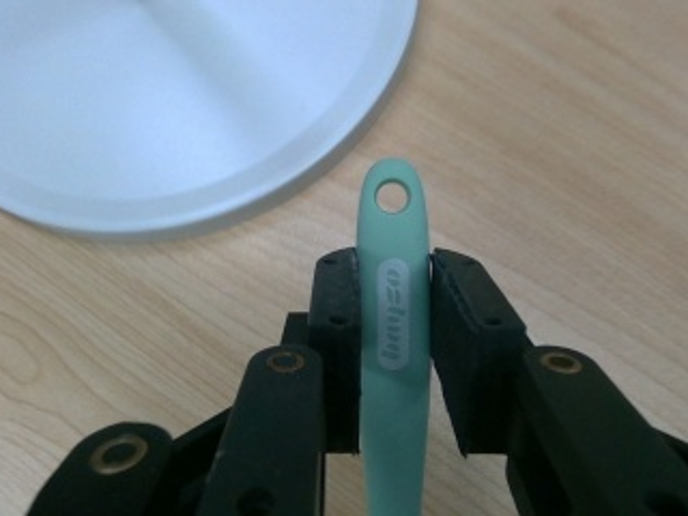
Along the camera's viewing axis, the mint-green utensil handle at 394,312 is ten centimetres out.
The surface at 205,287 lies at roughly sixteen centimetres from the camera.
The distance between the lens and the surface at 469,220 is seventeen centimetres.
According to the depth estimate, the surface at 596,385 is six centimetres from the camera.
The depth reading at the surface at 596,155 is seventeen centimetres.
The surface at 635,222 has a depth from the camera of sixteen centimetres.
